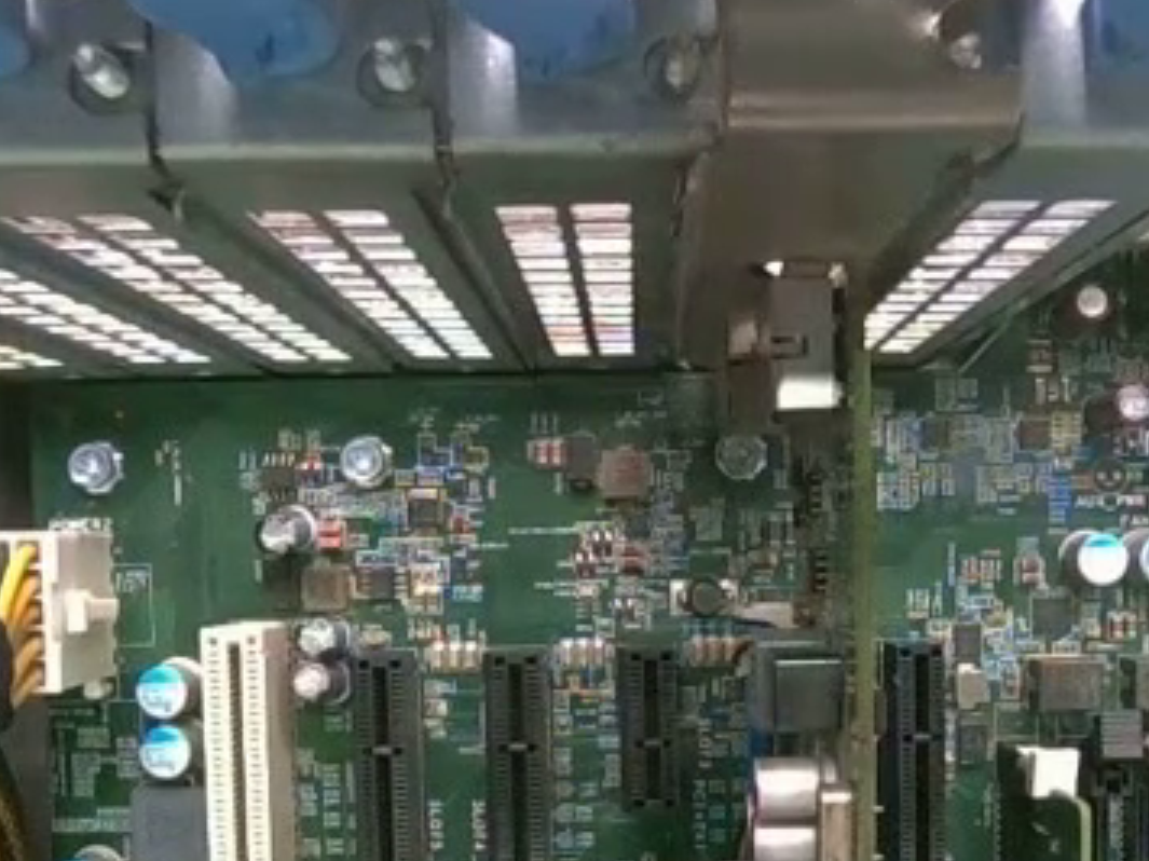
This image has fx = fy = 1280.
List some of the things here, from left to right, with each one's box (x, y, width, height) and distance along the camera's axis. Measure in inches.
blue cylindrical capacitor: [133, 657, 68, 65], 7.6 in
blue cylindrical capacitor: [139, 722, 62, 61], 7.6 in
black PCI slot: [615, 644, 65, 165], 7.9 in

